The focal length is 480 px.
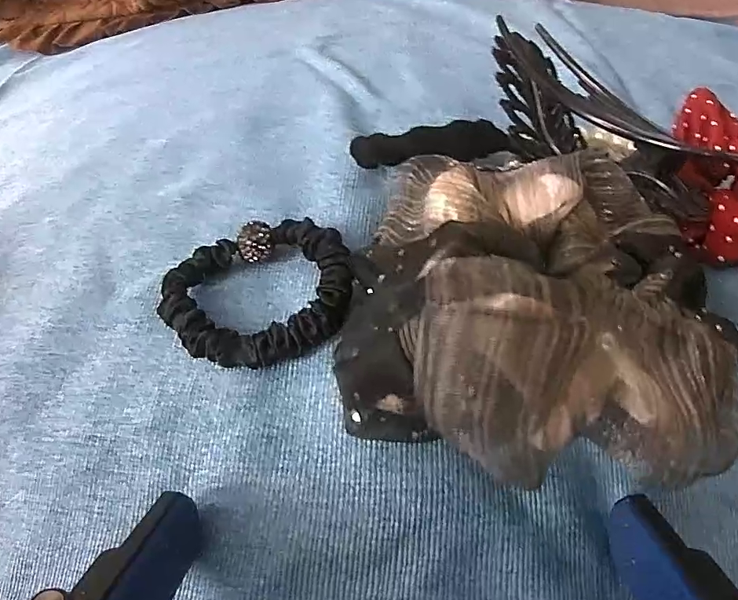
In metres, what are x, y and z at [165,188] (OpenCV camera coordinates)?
(-0.083, -0.047, 0.182)

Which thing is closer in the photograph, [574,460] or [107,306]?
[574,460]

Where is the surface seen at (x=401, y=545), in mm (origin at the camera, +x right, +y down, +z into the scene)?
(7, 54, 96)

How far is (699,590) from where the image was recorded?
5.6 cm

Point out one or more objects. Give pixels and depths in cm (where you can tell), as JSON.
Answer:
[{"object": "blue bed cover", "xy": [112, 146], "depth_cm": 21.1}, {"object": "sheer grey-brown gauze scrunchie", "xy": [561, 334], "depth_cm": 6.4}, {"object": "black beaded hair tie", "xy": [259, 293]}]

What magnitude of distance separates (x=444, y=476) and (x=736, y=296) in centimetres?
11.5

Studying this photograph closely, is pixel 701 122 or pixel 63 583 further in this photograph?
pixel 701 122

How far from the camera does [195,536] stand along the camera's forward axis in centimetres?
9.6

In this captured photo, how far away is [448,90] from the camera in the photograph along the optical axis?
216 mm

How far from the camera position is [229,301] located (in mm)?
143

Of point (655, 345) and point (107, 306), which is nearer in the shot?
point (655, 345)

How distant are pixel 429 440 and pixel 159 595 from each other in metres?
0.071

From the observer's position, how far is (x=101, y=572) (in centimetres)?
6.8

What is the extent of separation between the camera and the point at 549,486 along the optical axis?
0.103 meters

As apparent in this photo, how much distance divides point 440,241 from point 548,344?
38 millimetres

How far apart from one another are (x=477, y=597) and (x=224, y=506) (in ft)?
0.204

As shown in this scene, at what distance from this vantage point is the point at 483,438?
6.1cm

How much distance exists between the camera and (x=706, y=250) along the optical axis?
133 mm
